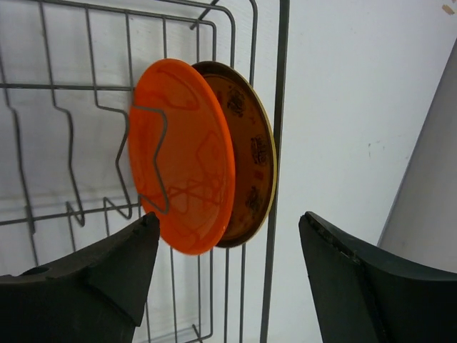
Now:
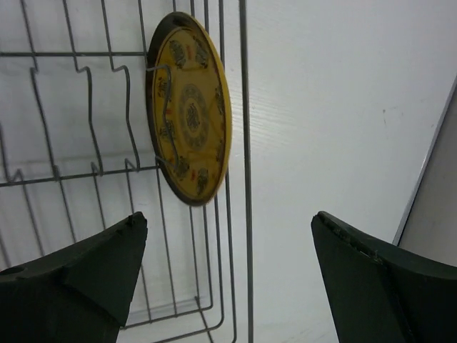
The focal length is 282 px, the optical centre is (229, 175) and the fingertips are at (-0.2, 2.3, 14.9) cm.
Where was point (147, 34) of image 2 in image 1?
[134, 69]
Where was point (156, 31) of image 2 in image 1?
[146, 73]
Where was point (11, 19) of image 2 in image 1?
out of view
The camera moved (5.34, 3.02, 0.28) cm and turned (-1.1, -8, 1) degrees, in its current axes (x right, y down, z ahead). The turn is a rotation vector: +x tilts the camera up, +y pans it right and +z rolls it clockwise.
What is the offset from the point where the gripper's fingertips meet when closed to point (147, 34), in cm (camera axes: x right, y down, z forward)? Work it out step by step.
Match in image 1: (134, 69)
Lens distortion: small
Corrected for the turn = (134, 69) rotated by (1.1, 8, -1) degrees = (174, 68)
Shift in y = 68 − 34 = 34 px
Pixels from centre = 68 − 175 = -107 px
Depth = (focal length × move down − pixels from centre × move ahead) / shift = (282 × 3.02 − (-107) × 0.28) / 34 = (851.64 − (-29.96)) / 34 = 881.6 / 34 = 25.9 cm
Right of the camera ≈ -7.6 cm
Down from the camera ≈ -13.1 cm
Offset = (right, down, depth) − fingertips = (-7.6, -13.1, 25.9) − (-0.2, 2.3, 14.9) = (-7.4, -15.4, 11.0) cm
Would closing now pinch that exact spot? no
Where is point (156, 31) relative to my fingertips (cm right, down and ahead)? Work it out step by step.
Match in image 1: (146, 73)
Lens distortion: small
Corrected for the turn = (146, 73) rotated by (1.1, 8, -1) degrees = (185, 71)
Shift in y = 71 − 31 = 40 px
Pixels from centre = 71 − 175 = -104 px
Depth = (focal length × move down − pixels from centre × move ahead) / shift = (282 × 3.02 − (-104) × 0.28) / 40 = (851.64 − (-29.12)) / 40 = 880.76 / 40 = 22.0 cm
Right of the camera ≈ -5.7 cm
Down from the camera ≈ -11.4 cm
Offset = (right, down, depth) − fingertips = (-5.7, -11.4, 22.0) − (-0.2, 2.3, 14.9) = (-5.5, -13.7, 7.1) cm
Would closing now pinch that exact spot? no
